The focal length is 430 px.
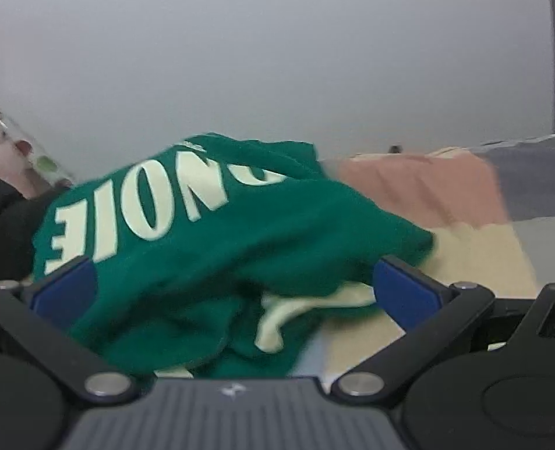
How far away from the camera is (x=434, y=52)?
4.439 feet

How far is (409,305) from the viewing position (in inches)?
4.61

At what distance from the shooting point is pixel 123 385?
0.06 meters

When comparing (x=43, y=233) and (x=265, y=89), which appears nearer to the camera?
(x=43, y=233)

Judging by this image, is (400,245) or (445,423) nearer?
(445,423)

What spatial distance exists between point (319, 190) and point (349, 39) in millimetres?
1129

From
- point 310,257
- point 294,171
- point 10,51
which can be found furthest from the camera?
point 10,51

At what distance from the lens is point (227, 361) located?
1.275ft

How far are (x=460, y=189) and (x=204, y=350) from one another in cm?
37.8

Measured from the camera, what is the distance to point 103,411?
53mm

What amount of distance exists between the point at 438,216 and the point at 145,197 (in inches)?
14.62

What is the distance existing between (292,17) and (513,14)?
0.79 metres

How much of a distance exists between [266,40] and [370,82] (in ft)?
1.32

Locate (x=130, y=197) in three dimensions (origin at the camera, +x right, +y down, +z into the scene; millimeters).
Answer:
(-191, -34, 542)

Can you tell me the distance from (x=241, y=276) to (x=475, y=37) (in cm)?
133.5

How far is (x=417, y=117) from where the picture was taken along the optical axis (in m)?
1.51

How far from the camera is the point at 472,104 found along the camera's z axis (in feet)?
4.71

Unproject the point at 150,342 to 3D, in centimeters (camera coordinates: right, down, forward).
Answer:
(-11.8, 11.5, 39.2)

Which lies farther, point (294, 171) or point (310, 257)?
point (294, 171)

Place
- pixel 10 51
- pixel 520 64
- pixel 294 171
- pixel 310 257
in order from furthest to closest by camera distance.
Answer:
pixel 10 51 > pixel 520 64 > pixel 294 171 > pixel 310 257

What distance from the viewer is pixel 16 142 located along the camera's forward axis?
177.5 cm

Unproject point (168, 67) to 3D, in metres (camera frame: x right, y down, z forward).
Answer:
(-0.416, -0.603, 1.543)

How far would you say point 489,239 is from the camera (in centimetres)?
46.3
